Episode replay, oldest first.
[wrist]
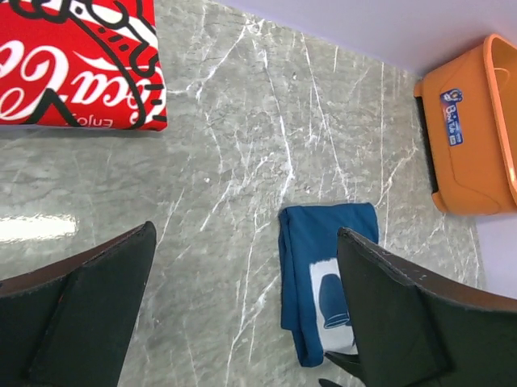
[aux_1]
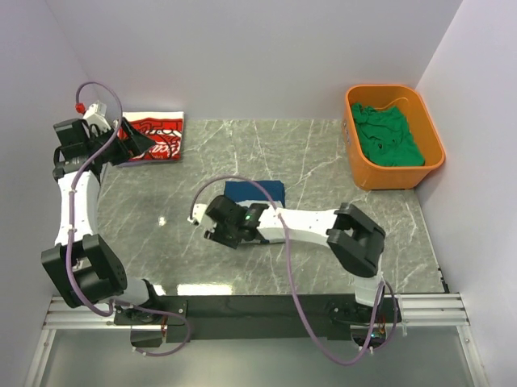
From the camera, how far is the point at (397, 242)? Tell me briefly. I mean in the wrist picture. 62.9 cm or so.
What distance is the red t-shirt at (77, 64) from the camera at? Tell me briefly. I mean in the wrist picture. The red t-shirt at (77, 64) sits about 29.8 cm away.
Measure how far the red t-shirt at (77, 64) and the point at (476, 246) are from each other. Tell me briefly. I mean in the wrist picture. 95.3 cm
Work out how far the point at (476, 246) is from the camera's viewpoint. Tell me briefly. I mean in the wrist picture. 82.5 cm or so.
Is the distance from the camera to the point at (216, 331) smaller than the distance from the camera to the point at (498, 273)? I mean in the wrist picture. Yes.
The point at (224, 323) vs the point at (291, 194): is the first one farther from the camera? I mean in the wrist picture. No.
